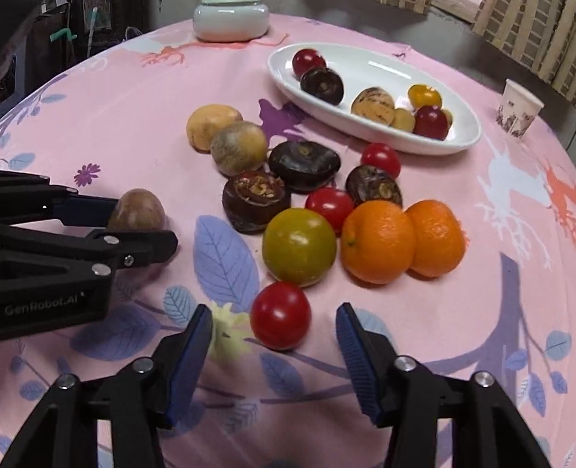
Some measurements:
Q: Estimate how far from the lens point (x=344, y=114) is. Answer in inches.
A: Maybe 8.0 in.
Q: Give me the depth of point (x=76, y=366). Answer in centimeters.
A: Its depth is about 10.5 cm.
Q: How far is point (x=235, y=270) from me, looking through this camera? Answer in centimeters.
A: Depth: 15.5 cm.
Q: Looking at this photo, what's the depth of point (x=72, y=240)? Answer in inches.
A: Somewhere near 3.3 in.
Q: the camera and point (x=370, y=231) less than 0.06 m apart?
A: no
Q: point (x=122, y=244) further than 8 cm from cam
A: yes
